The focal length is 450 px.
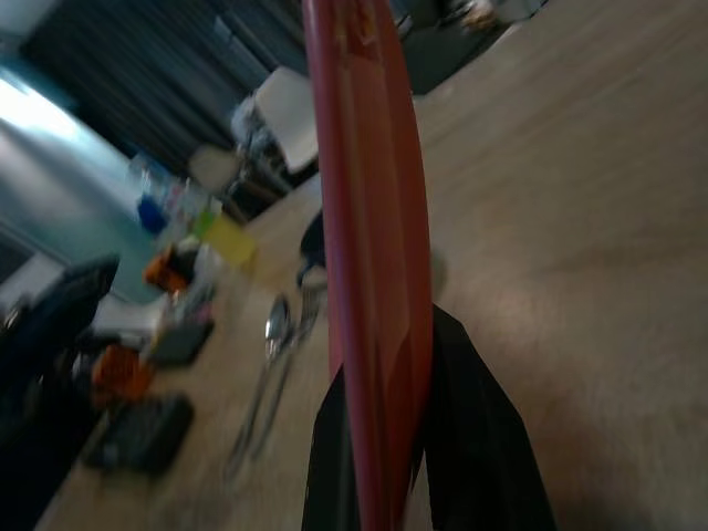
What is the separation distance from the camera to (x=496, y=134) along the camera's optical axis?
397 mm

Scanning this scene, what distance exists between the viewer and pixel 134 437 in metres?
0.463

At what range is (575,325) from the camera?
0.727 feet

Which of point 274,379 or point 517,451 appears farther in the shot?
point 274,379

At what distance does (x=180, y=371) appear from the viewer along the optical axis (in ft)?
1.943

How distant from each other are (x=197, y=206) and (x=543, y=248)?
0.512 m

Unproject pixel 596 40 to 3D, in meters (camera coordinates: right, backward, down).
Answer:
(0.204, -0.378, -0.186)

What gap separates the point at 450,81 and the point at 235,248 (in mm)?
384

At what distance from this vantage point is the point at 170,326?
2.323 ft

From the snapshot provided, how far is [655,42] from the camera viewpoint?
32.0 centimetres

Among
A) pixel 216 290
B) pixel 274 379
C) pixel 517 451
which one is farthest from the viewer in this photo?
pixel 216 290

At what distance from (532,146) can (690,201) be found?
0.143 metres

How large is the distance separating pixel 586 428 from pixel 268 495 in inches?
8.67

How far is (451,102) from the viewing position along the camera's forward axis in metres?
0.510

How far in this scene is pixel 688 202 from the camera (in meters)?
0.220

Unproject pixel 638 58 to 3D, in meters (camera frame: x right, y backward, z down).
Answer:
(0.204, -0.321, -0.146)

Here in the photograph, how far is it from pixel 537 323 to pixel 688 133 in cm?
13.6

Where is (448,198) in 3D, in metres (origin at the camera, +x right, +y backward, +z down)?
(0.080, -0.385, -0.053)

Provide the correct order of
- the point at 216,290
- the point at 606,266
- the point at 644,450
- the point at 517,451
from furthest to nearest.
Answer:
1. the point at 216,290
2. the point at 606,266
3. the point at 644,450
4. the point at 517,451

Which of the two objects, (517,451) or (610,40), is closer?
(517,451)

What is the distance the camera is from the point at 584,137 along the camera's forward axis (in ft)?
1.014

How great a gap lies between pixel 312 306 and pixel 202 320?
288mm
